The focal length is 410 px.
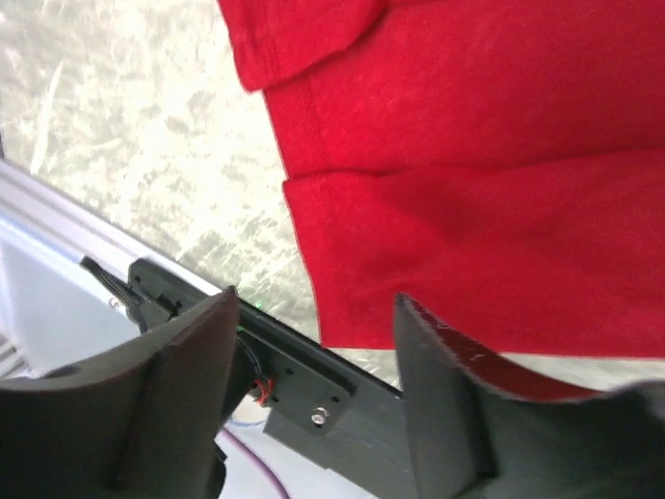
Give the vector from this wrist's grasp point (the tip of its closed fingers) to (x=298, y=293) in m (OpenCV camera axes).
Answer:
(-0.016, 0.011, 0.131)

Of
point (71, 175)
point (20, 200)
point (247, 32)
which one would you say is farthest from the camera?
point (20, 200)

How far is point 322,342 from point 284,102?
0.510 feet

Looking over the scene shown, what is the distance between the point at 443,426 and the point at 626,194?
15.1 centimetres

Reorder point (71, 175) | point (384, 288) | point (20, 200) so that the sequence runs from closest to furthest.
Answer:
point (384, 288)
point (71, 175)
point (20, 200)

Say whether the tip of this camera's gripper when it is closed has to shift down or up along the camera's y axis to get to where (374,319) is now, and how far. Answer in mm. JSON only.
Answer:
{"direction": "down", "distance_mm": 25}

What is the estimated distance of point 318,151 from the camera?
0.221 meters

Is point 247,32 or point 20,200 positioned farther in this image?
point 20,200

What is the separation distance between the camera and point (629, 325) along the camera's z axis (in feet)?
0.654

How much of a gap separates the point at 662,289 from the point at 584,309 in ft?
0.108

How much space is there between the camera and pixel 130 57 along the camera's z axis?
0.241 metres

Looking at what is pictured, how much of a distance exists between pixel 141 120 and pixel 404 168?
17.3 cm

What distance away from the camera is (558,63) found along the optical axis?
164 millimetres

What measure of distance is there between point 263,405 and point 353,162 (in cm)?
22.8

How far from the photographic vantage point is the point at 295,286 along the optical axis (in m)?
0.278

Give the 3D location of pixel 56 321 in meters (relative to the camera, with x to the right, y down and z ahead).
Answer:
(-0.290, 0.073, 0.425)

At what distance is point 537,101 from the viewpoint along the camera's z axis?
0.565 ft

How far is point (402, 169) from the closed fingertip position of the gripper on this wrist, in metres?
0.094

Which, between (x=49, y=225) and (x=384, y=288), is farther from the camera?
(x=49, y=225)

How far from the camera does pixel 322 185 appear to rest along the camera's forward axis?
0.224 metres

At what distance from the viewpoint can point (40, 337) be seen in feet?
1.495

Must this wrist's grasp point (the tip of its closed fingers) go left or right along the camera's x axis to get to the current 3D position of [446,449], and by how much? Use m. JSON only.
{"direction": "right", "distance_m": 0.030}

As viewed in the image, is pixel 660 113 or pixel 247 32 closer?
pixel 660 113

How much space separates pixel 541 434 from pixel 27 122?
375mm

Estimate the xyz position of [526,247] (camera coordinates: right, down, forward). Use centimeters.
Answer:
(9.8, -0.2, 20.2)

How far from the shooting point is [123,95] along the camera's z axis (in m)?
0.256

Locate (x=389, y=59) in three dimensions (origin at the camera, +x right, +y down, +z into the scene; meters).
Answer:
(0.027, -0.089, 0.187)
